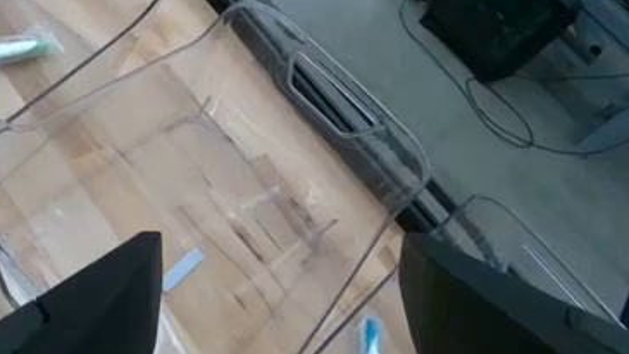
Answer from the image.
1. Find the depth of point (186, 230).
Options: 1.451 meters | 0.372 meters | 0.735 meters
0.372 meters
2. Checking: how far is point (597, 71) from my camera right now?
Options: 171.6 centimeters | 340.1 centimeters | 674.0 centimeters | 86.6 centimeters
340.1 centimeters
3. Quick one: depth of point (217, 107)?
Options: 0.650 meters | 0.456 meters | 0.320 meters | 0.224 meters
0.456 meters
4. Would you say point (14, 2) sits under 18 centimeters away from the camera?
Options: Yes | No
No
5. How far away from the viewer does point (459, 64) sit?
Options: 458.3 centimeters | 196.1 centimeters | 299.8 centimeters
299.8 centimeters
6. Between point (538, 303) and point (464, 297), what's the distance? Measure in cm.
1.0 centimeters
